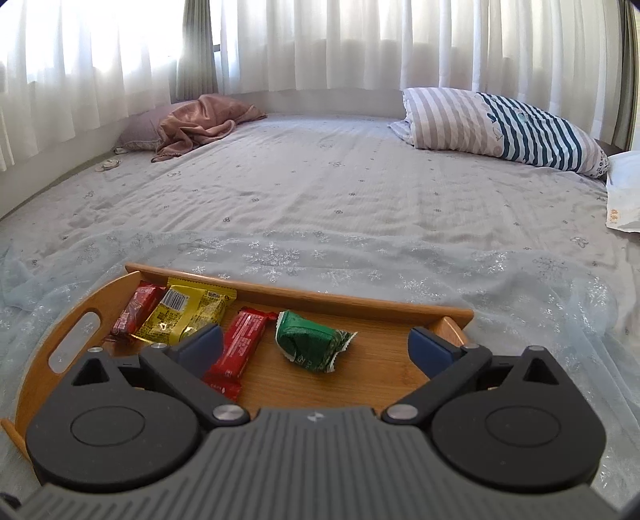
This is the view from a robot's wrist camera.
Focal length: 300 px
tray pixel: <380, 372>
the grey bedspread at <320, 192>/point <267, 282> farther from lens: grey bedspread at <320, 192>
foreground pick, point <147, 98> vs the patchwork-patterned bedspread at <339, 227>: not visible
